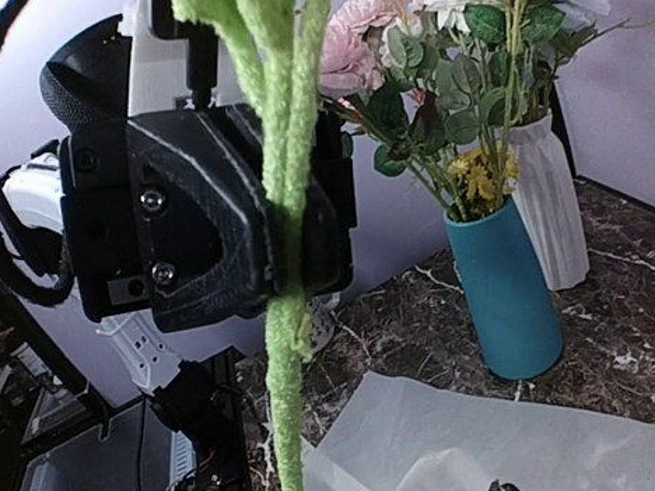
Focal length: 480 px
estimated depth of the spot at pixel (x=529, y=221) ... 56.1 centimeters
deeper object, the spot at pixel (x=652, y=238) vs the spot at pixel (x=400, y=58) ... The spot at pixel (x=652, y=238)
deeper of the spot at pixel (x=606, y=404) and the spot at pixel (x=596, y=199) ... The spot at pixel (x=596, y=199)
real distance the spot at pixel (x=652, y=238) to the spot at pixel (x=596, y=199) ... 15.7 centimeters
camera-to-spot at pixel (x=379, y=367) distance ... 63.8 centimeters
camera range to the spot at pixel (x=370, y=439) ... 52.7 centimeters
